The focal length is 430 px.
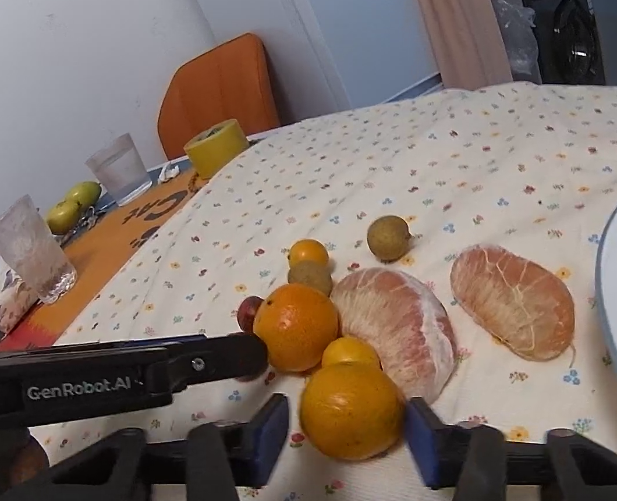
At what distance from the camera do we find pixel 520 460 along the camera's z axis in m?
0.078

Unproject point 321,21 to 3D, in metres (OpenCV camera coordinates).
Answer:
(0.018, -0.526, 0.898)

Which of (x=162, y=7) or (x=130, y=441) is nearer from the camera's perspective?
(x=130, y=441)

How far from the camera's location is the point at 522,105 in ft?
1.190

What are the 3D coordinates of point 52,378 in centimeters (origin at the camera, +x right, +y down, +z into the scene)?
(-7.8, 3.6, 11.1)

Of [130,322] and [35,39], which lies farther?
[35,39]

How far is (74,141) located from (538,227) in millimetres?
1311

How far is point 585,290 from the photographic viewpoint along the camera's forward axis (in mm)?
172

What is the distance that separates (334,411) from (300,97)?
1.062m

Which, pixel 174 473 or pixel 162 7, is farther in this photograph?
pixel 162 7

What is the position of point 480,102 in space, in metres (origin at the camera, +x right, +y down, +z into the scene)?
(0.166, -0.151, 0.391)

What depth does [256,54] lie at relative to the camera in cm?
103.7

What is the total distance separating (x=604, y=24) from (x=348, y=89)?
1545mm

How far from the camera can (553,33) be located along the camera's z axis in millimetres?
1292

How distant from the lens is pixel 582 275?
0.179 metres

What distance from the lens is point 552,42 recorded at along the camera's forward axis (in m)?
1.303

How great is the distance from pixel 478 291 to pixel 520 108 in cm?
26.6

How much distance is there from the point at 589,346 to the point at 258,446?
0.461 feet

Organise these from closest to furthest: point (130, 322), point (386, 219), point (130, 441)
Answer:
point (130, 441)
point (386, 219)
point (130, 322)

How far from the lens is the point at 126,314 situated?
0.342 metres

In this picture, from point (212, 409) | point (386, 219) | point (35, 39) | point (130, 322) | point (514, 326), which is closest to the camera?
point (514, 326)

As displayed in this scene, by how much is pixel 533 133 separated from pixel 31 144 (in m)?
1.299

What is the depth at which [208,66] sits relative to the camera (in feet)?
3.862
